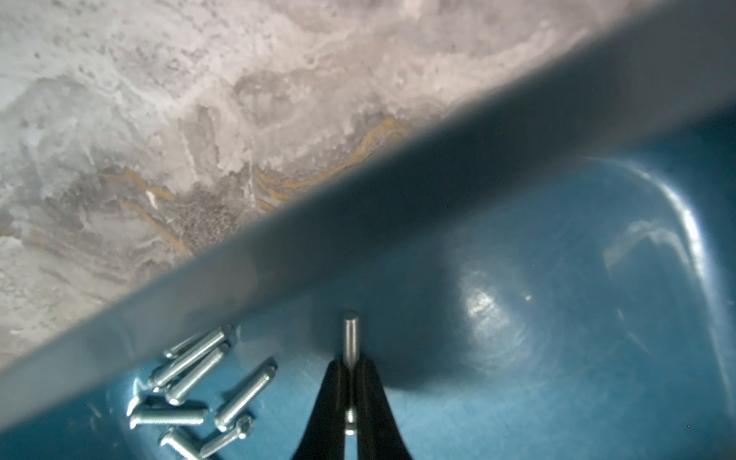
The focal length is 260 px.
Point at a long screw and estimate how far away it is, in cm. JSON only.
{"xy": [177, 393], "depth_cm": 10.7}
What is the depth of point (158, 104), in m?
0.088
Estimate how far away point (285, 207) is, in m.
0.090
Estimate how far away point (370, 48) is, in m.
0.074
